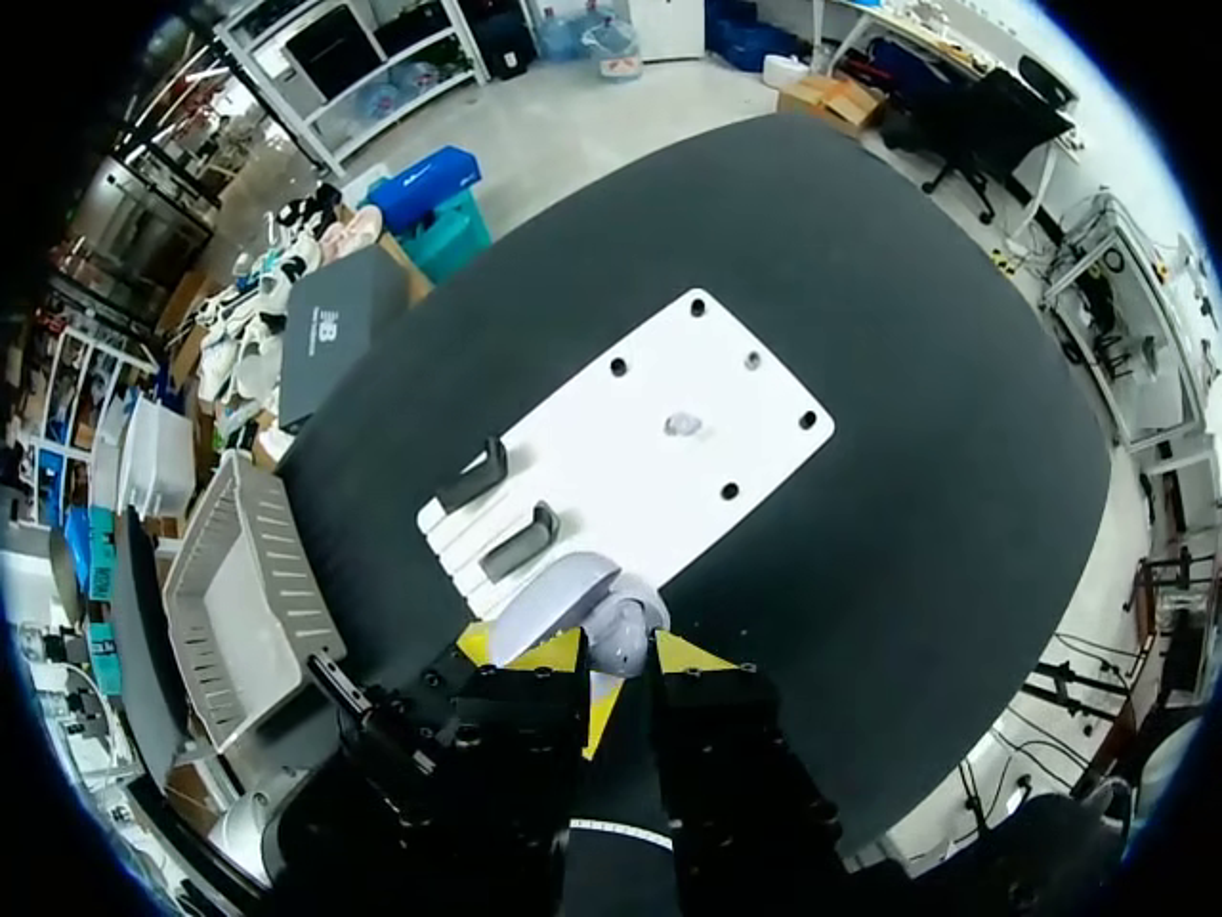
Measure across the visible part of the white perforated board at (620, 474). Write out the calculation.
Real size ≈ 15.8 cm
Opposite edges: (553, 393), (690, 560)
Size in the image = √((690 - 553)² + (560 - 393)²) = 216 px
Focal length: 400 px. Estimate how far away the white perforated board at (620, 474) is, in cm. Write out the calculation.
Distance = focal length × real size / size in the image = 400 × 15.8 / 216 = 29.3 cm
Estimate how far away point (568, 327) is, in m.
0.315
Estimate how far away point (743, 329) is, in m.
0.290
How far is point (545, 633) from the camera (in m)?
0.096
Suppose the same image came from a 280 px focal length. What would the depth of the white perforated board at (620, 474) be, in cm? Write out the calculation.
Distance = focal length × real size / size in the image = 280 × 15.8 / 216 = 20.5 cm
